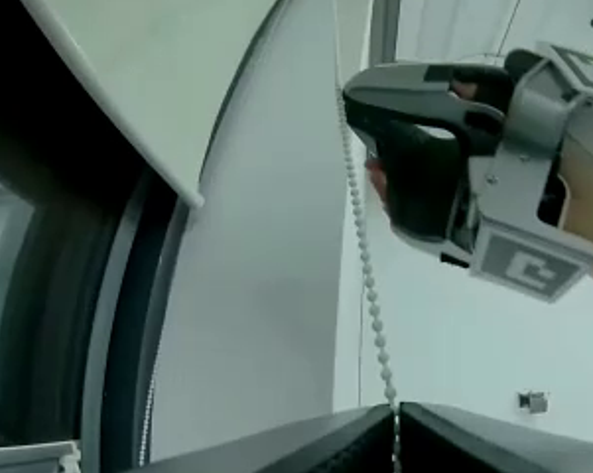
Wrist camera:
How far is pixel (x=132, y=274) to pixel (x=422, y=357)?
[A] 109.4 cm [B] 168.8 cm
B
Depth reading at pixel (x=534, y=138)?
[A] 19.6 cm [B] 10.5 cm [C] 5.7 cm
B
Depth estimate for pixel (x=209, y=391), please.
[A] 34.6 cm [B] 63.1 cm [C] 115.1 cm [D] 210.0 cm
A
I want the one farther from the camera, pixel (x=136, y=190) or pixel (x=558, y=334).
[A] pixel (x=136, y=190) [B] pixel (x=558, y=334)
B
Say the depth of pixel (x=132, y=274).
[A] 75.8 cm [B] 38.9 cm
B
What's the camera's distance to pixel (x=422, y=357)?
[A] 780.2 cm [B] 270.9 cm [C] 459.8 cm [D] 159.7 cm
D
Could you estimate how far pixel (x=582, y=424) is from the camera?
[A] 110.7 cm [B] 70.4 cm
A
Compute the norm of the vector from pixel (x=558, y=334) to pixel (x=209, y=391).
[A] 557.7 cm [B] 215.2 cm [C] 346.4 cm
B
